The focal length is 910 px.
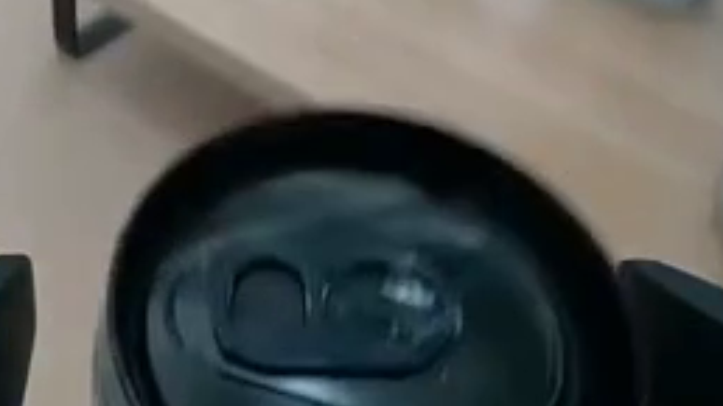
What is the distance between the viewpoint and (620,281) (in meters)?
0.102

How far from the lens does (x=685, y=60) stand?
0.317 meters

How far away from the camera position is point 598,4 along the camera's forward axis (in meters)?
0.329

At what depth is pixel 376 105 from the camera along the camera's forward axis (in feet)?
0.917

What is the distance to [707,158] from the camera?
0.944ft

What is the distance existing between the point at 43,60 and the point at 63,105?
0.026 meters

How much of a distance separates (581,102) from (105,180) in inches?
6.24

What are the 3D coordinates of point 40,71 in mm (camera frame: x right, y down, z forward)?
(-123, -50, 331)

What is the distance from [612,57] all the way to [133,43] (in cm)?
17.8

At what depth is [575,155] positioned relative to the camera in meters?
0.277

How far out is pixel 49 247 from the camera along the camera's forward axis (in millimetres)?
281

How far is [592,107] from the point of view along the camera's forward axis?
293 mm

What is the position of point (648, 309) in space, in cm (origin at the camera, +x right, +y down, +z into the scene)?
(3.0, 1.1, 10.3)

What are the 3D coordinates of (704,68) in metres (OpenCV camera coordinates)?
(0.113, -0.045, 0.316)

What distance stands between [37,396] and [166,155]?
10.1 centimetres

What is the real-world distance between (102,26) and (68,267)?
0.363 feet

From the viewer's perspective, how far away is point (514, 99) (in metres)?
0.289
